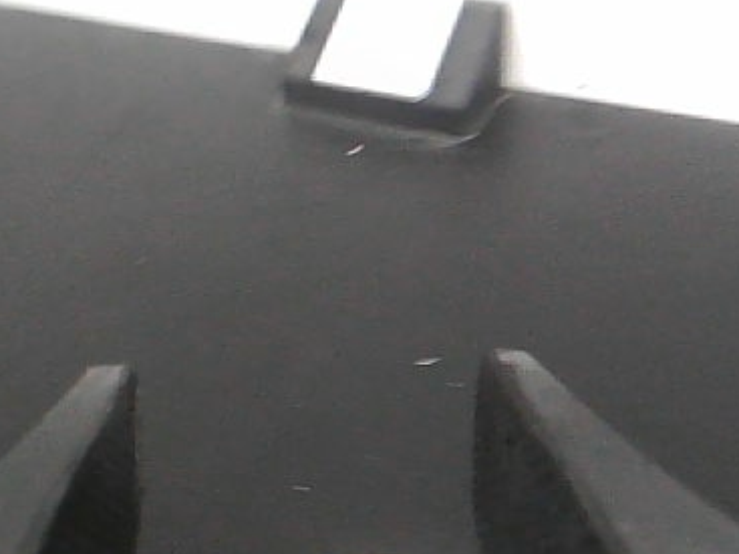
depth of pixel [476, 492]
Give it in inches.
5.0
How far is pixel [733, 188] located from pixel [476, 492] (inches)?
22.5
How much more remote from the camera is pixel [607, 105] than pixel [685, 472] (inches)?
10.5
